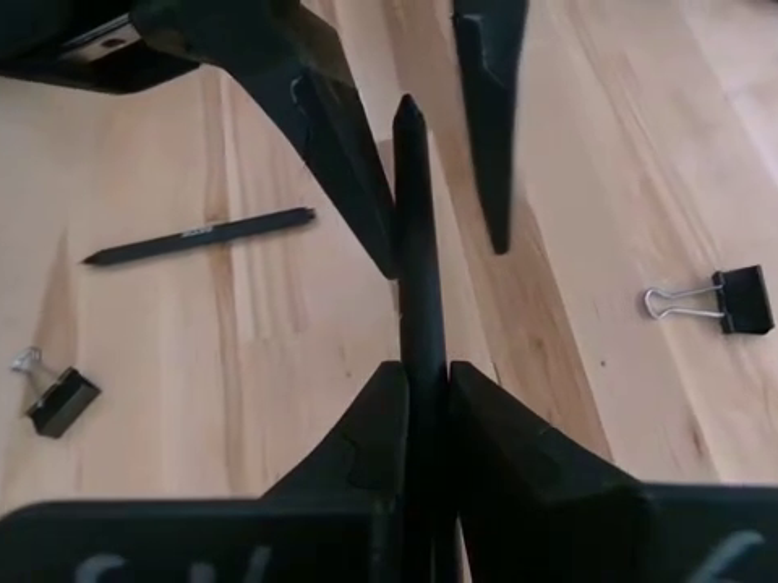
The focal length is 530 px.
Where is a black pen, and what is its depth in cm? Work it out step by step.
Position in the image: (218, 234)
Opposite edges: (83, 261), (315, 214)
Apparent span = √((315 − 83)² + (261 − 214)²) = 237 px
Real span ≈ 14.1 cm
Distance = focal length × real span / apparent span = 530 × 14.1 / 237 = 31.5 cm
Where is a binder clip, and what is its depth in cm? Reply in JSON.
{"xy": [744, 308], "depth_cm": 25.5}
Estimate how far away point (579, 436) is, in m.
0.249
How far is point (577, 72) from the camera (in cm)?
32.8
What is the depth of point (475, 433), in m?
0.076
